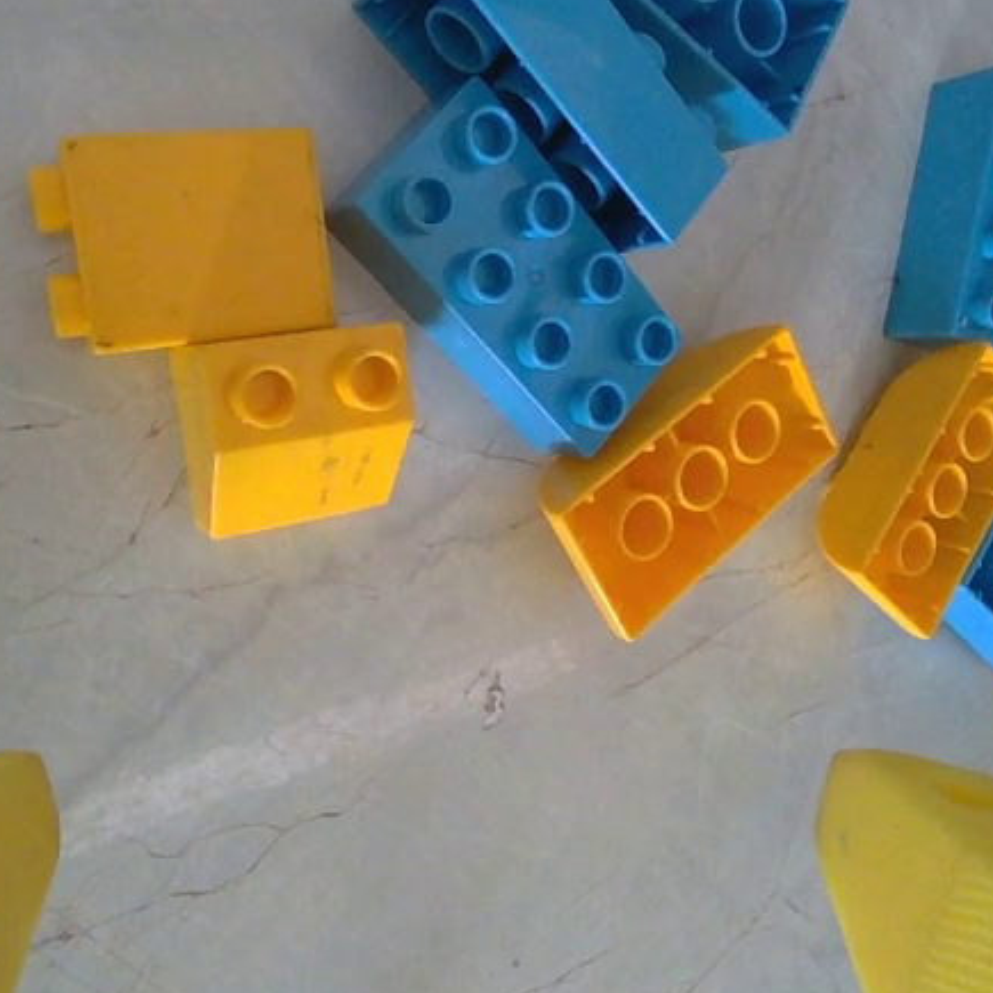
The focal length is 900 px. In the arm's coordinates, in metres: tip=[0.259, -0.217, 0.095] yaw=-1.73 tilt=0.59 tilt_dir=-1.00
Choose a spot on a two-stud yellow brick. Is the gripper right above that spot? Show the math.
Two-stud yellow brick: pixel (295, 434)
Where the gripper would land: (244, 626)
Offset right in the picture ≈ 0.000 m
Offset up in the picture ≈ 0.036 m
Picture right, in the arm's axes = (cos(yaw), sin(yaw)) = (cos(-1.73), sin(-1.73)) = (-0.159, -0.987)
Picture up, in the arm's axes = (-sin(yaw), cos(yaw)) = (0.987, -0.159)
Move = offset right × picture right + offset up × picture up = 0.000 × (-0.159, -0.987) + 0.036 × (0.987, -0.159) = (0.036, -0.006) m
Target = tip + move = (0.259, -0.217) + (0.036, -0.006) = (0.295, -0.223) m
Length of the move = √(0.036² + (-0.006)²) = 0.036 m
Lined up (within 0.02 m)? 0.036 ≥ 0.02, so no
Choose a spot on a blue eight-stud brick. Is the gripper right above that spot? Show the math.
Blue eight-stud brick: pixel (514, 263)
Where the gripper would land: (244, 626)
Offset right in the picture ≈ 0.043 m
Offset up in the picture ≈ 0.065 m
Picture right, in the arm's axes = (cos(yaw), sin(yaw)) = (cos(-1.73), sin(-1.73)) = (-0.159, -0.987)
Picture up, in the arm's axes = (-sin(yaw), cos(yaw)) = (0.987, -0.159)
Move = offset right × picture right + offset up × picture up = 0.043 × (-0.159, -0.987) + 0.065 × (0.987, -0.159) = (0.057, -0.053) m
Target = tip + move = (0.259, -0.217) + (0.057, -0.053) = (0.316, -0.270) m
Length of the move = √(0.057² + (-0.053)²) = 0.078 m
Lined up (within 0.02 m)? 0.078 ≥ 0.02, so no
